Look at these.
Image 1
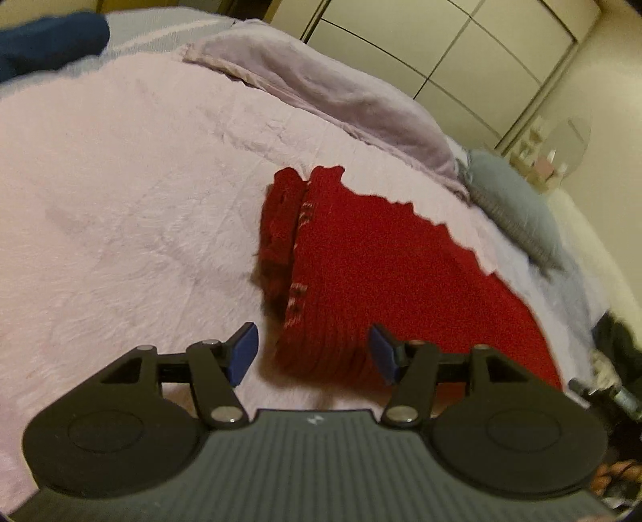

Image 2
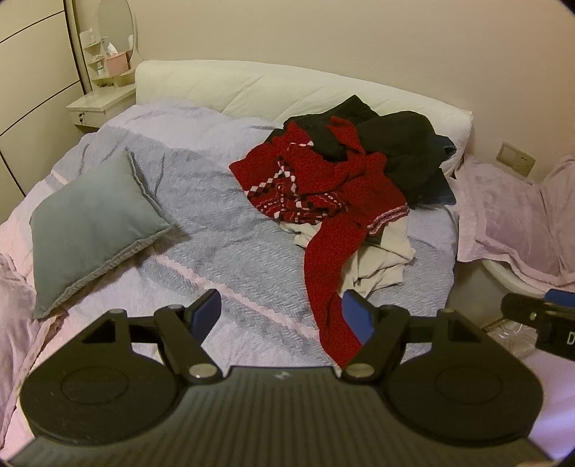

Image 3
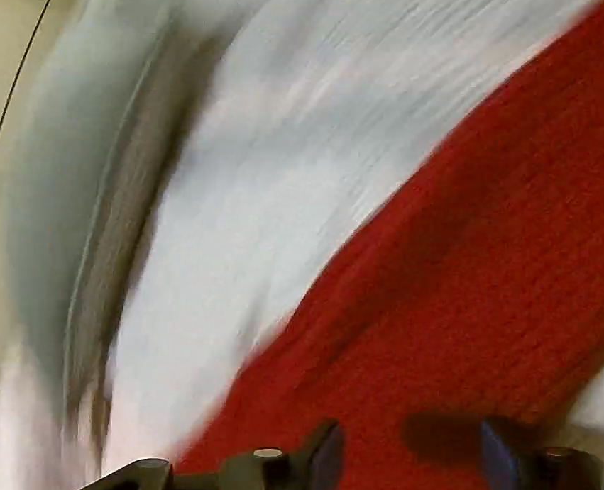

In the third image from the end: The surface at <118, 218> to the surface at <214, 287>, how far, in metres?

0.101

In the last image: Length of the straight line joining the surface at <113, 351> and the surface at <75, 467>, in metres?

0.170

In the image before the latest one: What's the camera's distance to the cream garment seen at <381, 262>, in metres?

0.553

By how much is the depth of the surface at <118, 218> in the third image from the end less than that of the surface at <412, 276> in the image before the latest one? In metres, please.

0.347

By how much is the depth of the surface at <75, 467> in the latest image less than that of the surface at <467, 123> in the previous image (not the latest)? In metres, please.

0.113

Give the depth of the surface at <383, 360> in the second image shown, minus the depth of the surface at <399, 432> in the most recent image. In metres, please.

-0.097

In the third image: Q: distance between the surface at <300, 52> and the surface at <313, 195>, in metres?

0.112

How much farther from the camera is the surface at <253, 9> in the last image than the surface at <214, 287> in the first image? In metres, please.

0.204

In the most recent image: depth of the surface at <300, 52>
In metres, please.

0.332

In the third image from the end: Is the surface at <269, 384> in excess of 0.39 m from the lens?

No.

